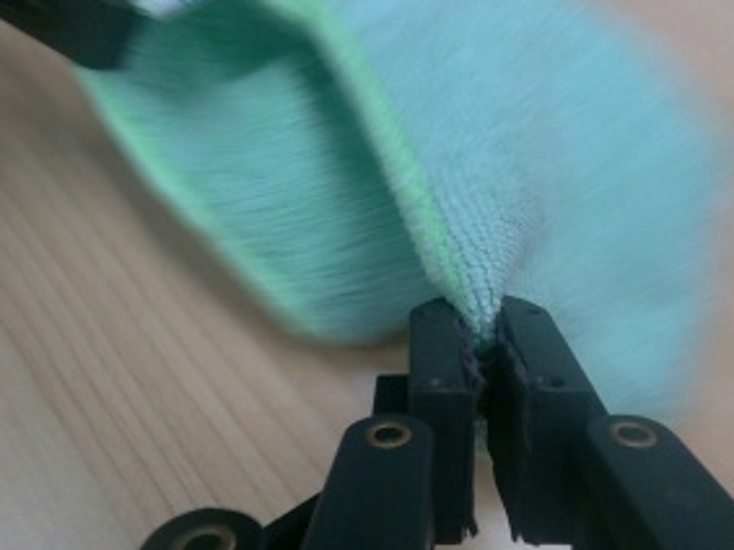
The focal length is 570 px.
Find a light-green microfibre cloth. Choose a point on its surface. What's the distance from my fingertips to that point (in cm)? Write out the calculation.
Where the fingertips would meet: pixel (469, 343), depth: about 11.2 cm
Light-green microfibre cloth: pixel (309, 107), depth: about 16.1 cm
Forward = object depth - fingertip depth = 16.1 - 11.2 = 4.9 cm
Right of the fingertips: about -4.2 cm
Down from the fingertips: about -6.5 cm
Straight-line distance = sqrt(forward^2 + right^2 + down^2) = sqrt(4.9^2 + (-4.2)^2 + (-6.5)^2) = 9.2 cm
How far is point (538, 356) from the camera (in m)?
0.086
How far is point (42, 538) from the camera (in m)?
0.137
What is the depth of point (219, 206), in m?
0.154
